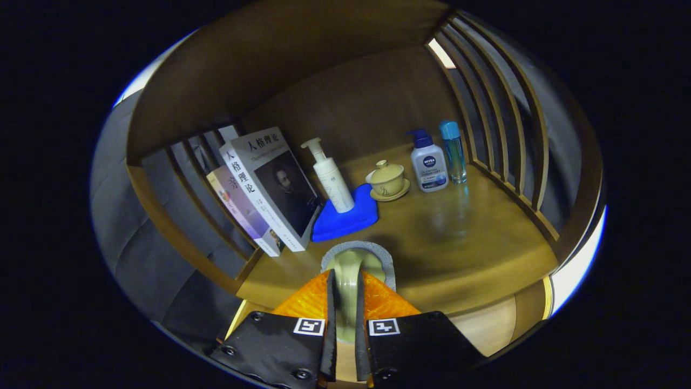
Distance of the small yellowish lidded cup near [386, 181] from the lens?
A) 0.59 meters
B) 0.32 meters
B
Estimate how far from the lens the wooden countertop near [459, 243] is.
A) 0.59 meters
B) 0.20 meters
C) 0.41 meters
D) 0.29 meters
B
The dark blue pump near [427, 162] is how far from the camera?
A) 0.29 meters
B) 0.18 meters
A
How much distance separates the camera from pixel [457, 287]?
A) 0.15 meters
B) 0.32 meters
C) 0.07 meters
A
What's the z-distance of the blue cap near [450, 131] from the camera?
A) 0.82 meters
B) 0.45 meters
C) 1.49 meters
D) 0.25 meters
D
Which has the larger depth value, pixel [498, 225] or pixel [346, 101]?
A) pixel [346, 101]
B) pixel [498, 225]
A
